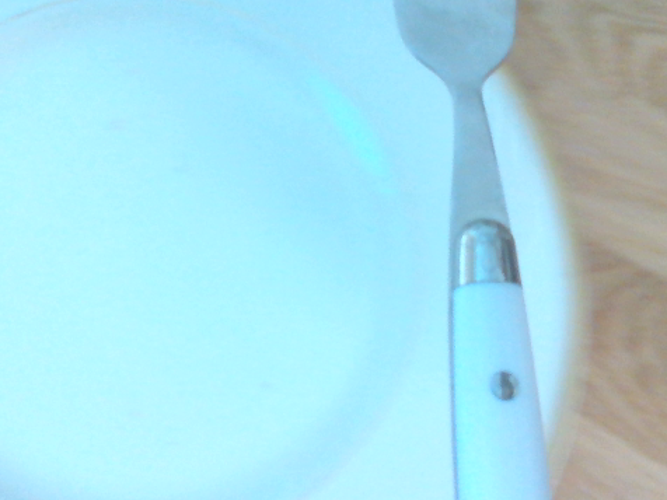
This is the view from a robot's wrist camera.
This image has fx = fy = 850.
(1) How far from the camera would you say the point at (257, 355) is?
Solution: 229 mm
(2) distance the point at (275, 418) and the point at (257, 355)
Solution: 17 mm
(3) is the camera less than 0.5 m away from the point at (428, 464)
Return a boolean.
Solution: true
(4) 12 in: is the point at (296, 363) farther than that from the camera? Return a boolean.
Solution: false
